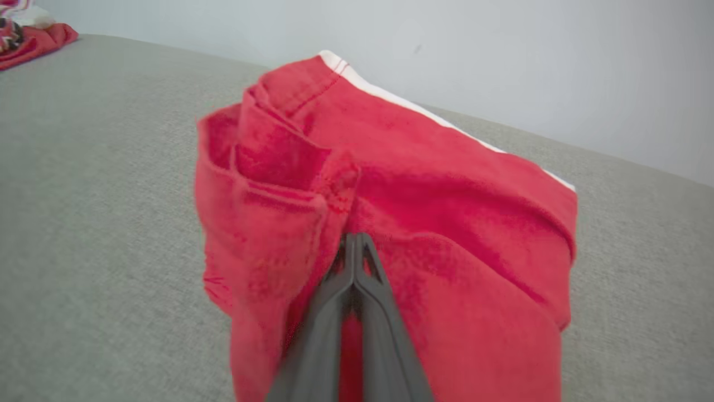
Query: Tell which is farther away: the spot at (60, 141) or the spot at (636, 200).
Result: The spot at (636, 200).
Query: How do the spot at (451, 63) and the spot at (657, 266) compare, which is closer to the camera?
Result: The spot at (657, 266).
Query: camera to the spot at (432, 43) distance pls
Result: 37.9 cm.
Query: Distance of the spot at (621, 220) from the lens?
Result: 19.8 cm.
